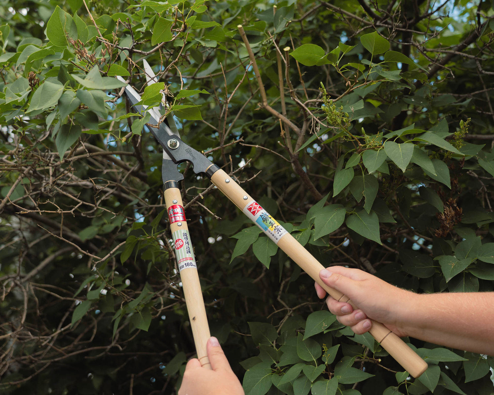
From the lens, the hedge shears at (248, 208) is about 71.4cm away.
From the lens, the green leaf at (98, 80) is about 58.9cm away.
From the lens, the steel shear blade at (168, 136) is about 74.8cm away.
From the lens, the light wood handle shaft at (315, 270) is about 68.6cm away.
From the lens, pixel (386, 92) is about 91.9cm away.
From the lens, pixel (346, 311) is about 69.4cm away.
